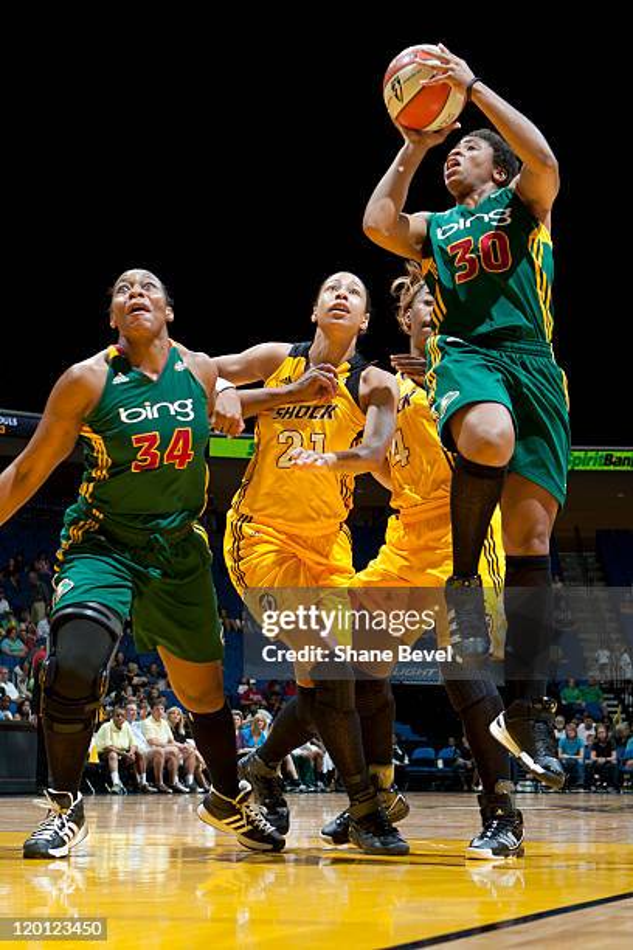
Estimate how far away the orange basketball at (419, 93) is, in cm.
434.4
